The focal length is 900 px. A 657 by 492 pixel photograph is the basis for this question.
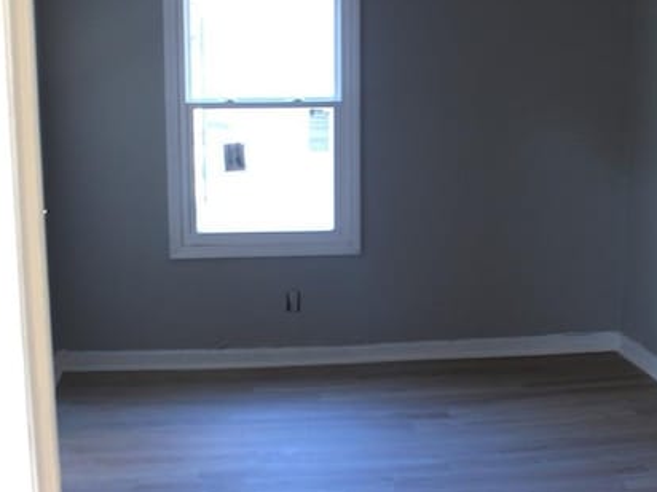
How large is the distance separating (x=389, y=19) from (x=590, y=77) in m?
1.11

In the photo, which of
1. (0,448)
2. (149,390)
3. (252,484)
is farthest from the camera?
(149,390)

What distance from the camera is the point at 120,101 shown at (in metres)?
4.47

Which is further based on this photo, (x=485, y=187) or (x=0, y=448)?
(x=485, y=187)

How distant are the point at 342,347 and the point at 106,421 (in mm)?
1357

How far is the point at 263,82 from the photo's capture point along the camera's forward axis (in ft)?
14.8

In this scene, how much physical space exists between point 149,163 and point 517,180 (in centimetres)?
192

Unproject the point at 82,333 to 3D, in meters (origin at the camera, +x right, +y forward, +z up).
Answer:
(-1.27, 4.65, -0.45)

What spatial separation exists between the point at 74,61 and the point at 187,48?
1.82 ft

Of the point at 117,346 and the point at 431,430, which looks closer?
the point at 431,430

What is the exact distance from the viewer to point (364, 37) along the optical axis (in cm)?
453

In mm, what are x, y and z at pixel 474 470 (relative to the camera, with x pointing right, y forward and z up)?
(553, 3403, -852)

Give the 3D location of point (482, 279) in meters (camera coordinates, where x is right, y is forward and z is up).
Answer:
(0.83, 4.83, -0.18)

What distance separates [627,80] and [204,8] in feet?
7.30

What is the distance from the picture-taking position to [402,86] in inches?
181

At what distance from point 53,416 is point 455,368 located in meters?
3.80

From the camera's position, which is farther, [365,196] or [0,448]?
[365,196]

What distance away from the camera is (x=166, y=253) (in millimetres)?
4622

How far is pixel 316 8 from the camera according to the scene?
4.50 metres

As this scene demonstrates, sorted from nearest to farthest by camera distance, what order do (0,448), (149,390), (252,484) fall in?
(0,448) → (252,484) → (149,390)

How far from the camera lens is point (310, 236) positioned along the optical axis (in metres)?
4.69

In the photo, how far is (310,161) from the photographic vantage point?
4.64 meters

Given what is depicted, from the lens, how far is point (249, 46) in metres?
4.50
